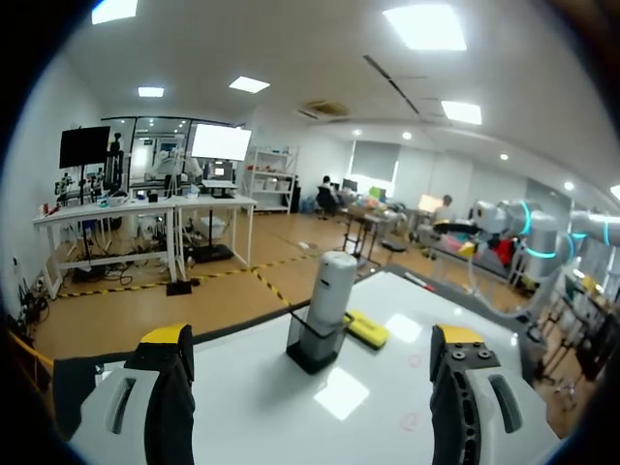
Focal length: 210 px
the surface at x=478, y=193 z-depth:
11 ft
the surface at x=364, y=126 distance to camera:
14 ft
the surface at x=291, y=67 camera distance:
7 ft
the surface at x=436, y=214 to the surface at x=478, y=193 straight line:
4 ft
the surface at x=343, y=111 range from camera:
12 ft
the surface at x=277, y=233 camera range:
11 ft
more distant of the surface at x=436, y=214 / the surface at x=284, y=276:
the surface at x=436, y=214
